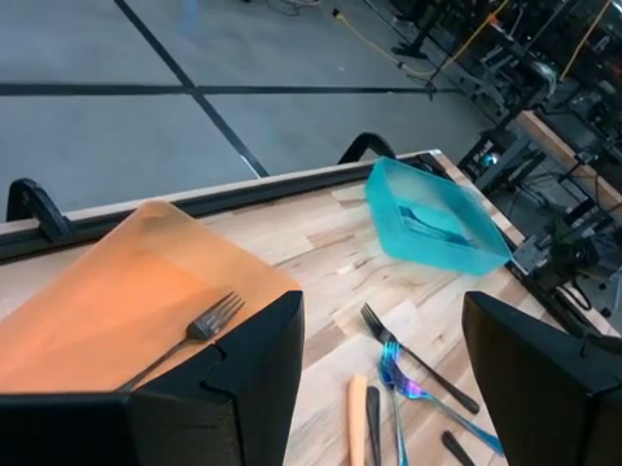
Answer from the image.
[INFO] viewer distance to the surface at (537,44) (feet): 12.7
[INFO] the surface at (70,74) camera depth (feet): 6.0
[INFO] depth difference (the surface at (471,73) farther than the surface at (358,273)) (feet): 13.6
